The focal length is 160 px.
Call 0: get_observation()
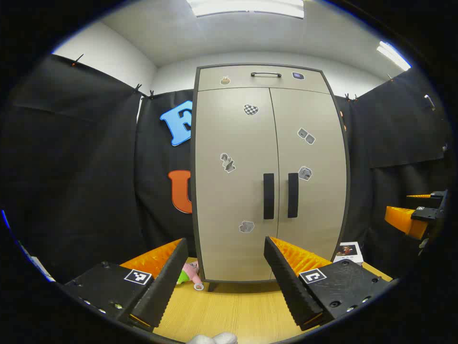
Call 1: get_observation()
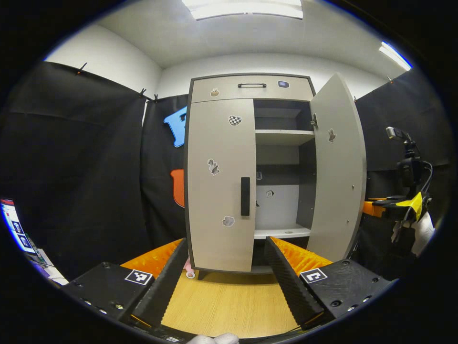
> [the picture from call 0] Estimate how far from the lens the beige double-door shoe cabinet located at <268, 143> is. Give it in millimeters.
The camera is 436 millimeters from the beige double-door shoe cabinet located at <268, 143>.
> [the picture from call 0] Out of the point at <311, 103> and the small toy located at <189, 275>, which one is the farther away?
The small toy located at <189, 275> is further away.
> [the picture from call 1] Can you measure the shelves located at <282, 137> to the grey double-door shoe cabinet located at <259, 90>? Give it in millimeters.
It comes to 231 millimeters.
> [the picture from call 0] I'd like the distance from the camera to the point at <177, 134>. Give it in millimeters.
Somewhere near 935 millimeters.
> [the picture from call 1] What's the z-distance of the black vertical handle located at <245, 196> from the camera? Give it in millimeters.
It's 494 millimeters away.
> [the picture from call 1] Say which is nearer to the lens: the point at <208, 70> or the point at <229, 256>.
Going with the point at <229, 256>.
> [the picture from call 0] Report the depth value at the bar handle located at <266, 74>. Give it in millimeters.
Estimated at 445 millimeters.
